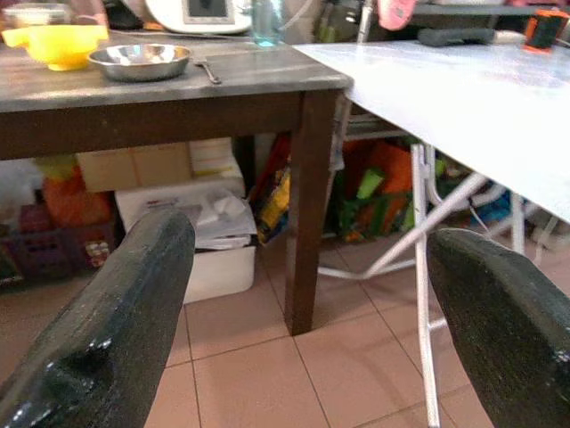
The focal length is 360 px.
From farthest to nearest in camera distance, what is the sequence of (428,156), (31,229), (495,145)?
1. (31,229)
2. (428,156)
3. (495,145)

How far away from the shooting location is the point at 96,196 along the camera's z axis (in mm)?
1084

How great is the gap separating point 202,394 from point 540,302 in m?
0.96

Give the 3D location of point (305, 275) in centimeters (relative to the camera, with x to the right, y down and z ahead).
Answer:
(4.2, 15.9, 89.5)

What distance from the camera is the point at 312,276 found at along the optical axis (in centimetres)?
90.6

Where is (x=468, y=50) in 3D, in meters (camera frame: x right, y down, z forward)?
(0.435, -0.387, 0.861)

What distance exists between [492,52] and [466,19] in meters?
0.23

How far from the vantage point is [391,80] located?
583mm

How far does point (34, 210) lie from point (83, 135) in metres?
0.70

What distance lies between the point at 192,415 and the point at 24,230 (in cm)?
72.6

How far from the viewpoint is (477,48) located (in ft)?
2.88

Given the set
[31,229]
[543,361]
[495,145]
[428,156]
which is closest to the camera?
[543,361]

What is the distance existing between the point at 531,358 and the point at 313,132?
24.84 inches

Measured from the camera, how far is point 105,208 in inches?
43.83

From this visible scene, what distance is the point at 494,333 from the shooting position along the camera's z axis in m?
0.07

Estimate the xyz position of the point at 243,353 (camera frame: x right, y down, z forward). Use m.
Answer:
(-0.120, 0.385, 0.977)

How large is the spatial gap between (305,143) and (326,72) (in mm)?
129

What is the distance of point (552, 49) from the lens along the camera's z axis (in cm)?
89.2

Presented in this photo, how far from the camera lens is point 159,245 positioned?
7.8 centimetres

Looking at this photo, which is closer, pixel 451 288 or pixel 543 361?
pixel 543 361

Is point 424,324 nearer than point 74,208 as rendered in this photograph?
Yes

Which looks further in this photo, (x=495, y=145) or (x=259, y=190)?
(x=259, y=190)

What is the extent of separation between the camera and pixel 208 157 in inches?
45.58
